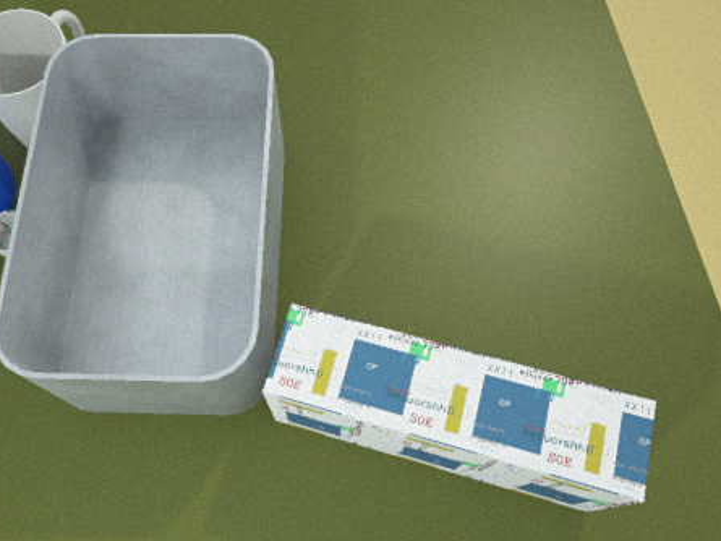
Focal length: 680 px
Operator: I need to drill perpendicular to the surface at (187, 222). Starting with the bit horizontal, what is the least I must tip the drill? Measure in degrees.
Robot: 90 degrees
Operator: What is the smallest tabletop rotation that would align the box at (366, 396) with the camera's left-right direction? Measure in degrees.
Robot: 15 degrees
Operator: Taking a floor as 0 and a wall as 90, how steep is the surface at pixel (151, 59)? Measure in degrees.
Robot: 90 degrees
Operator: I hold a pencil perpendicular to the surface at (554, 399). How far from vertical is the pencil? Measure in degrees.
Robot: 0 degrees
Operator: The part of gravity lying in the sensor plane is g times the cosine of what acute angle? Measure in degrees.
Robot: 67 degrees
